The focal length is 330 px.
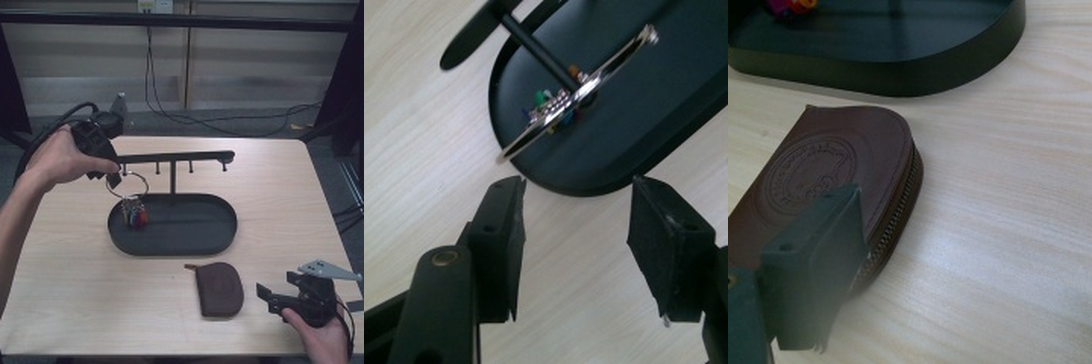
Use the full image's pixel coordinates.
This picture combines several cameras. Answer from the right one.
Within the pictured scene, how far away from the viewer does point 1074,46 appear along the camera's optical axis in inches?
8.06

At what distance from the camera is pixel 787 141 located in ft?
0.645

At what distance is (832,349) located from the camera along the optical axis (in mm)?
150

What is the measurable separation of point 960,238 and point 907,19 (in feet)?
0.663

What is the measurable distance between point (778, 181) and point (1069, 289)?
149 mm

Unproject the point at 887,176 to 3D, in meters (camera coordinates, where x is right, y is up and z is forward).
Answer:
(-0.010, 0.003, 0.161)

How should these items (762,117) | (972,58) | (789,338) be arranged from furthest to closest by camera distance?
(762,117), (972,58), (789,338)

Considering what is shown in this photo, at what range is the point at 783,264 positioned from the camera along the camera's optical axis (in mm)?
68

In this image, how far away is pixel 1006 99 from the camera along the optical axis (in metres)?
0.198

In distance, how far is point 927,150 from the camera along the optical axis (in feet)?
0.641

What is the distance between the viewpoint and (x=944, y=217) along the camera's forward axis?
0.551ft

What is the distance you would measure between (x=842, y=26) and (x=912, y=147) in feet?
0.614

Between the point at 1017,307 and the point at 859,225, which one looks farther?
the point at 1017,307

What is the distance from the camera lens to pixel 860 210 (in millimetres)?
96

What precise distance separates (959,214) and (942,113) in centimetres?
7.4

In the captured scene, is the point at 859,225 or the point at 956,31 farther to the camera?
the point at 956,31

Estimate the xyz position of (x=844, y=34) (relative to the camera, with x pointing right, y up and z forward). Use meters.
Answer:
(-0.055, 0.127, 0.293)

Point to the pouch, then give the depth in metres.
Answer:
(824, 173), 0.173 metres
